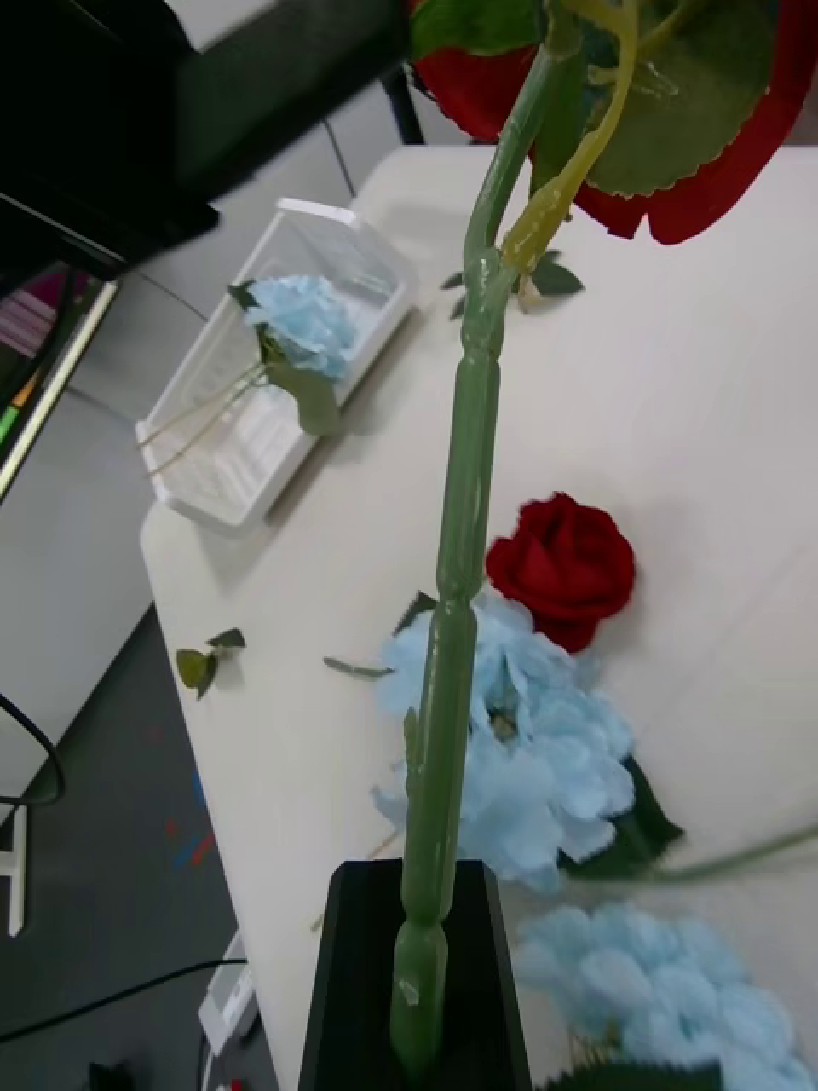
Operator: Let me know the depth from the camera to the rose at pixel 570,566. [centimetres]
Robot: 39.5 cm
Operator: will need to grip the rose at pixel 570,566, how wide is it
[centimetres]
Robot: 8.0 cm
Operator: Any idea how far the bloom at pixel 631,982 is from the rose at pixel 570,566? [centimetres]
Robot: 20.8 cm
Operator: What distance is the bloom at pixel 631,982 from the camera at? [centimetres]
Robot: 26.6 cm
